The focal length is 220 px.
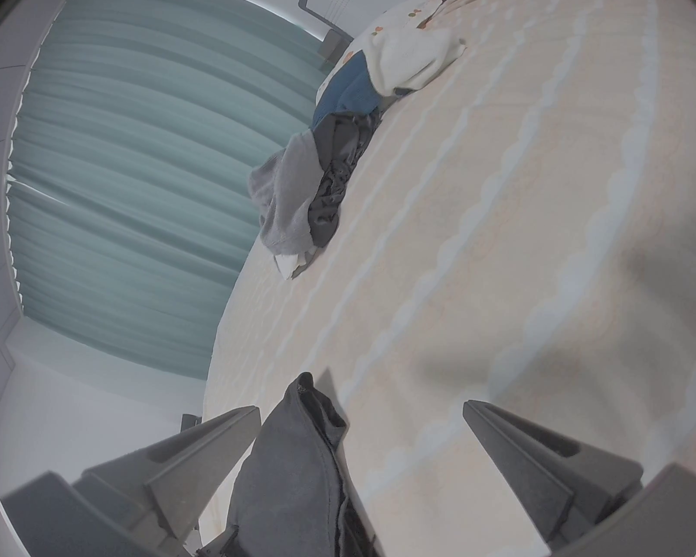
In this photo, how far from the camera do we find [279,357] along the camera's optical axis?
0.322m

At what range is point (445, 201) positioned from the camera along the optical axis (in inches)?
6.52

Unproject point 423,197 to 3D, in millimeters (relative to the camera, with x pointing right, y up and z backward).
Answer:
(66, 73, -190)

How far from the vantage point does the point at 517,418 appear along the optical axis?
5.6 centimetres

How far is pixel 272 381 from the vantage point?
1.036ft

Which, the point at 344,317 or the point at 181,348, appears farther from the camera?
the point at 181,348

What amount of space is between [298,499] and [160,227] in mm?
1852

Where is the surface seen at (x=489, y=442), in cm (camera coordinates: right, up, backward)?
(5.2, -5.9, -6.0)

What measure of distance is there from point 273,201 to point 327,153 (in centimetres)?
12.2

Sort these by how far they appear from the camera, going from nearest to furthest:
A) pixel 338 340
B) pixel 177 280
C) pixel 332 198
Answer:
pixel 338 340, pixel 332 198, pixel 177 280

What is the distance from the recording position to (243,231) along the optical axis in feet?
5.095

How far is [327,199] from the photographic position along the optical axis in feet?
1.113

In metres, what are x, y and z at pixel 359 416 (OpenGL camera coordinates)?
(0.008, -0.105, -0.154)

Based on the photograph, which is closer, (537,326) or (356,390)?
(537,326)

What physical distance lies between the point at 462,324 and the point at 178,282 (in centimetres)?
207.7

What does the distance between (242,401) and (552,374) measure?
0.527 m

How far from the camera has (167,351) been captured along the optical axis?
1.905m

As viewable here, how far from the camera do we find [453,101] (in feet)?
0.657

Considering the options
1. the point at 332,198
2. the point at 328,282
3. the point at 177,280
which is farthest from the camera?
the point at 177,280

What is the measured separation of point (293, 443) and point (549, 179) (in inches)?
11.50

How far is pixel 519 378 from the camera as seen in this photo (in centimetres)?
8.2

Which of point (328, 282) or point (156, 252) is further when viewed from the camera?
point (156, 252)

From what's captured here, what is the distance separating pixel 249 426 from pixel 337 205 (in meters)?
0.319
